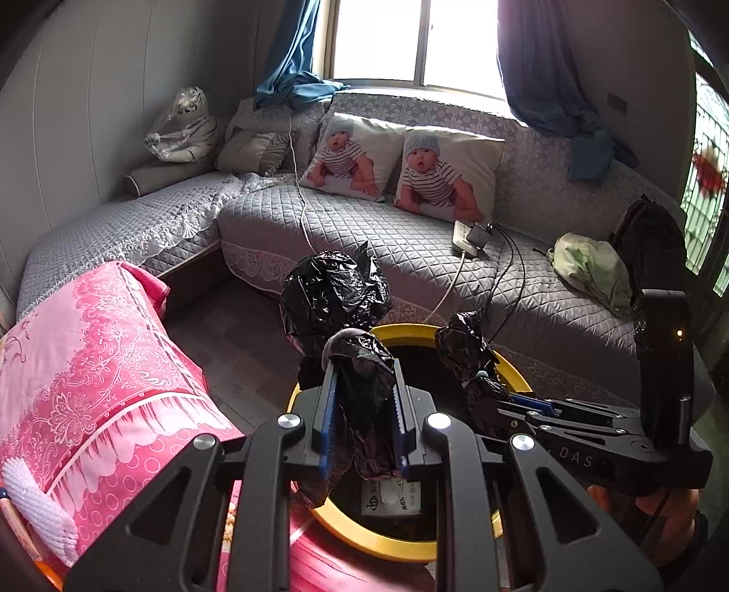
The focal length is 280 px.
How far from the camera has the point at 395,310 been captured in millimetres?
710

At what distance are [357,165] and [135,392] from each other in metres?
1.056

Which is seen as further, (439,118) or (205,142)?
(205,142)

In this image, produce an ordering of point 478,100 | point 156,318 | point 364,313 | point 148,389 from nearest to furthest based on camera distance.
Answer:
1. point 364,313
2. point 148,389
3. point 156,318
4. point 478,100

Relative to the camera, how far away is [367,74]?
1437mm

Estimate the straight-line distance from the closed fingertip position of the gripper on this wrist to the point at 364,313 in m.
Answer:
0.027

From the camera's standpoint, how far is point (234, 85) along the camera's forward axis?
1.519 m

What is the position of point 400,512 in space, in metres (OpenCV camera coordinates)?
(0.046, 0.280, 0.281)

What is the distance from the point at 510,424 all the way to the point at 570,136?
1241 millimetres

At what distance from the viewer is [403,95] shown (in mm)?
1074

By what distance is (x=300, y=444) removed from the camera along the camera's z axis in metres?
0.072

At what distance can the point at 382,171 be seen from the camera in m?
1.041

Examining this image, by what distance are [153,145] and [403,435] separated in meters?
1.807

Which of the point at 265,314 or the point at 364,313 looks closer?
the point at 364,313

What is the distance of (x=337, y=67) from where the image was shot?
58.26 inches

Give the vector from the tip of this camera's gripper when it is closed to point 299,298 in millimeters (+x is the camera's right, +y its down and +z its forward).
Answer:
(-32, -33, 4)

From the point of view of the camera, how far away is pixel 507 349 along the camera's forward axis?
62.1 centimetres

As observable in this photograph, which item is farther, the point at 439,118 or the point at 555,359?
the point at 439,118

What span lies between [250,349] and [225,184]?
0.782 meters

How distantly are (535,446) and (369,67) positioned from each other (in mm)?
2056

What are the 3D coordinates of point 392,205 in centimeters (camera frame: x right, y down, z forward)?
(10.7, -34.7, 103.4)

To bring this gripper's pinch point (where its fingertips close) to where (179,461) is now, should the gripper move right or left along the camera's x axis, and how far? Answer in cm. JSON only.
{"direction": "left", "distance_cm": 4.9}

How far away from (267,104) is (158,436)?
1721 mm

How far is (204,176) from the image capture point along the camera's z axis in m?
1.358

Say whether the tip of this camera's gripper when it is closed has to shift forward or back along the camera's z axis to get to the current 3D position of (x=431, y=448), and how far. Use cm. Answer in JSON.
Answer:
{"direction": "back", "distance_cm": 6.0}

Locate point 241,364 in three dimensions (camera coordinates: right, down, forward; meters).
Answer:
(-0.430, 0.240, 0.892)

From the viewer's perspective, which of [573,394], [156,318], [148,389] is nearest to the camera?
[148,389]
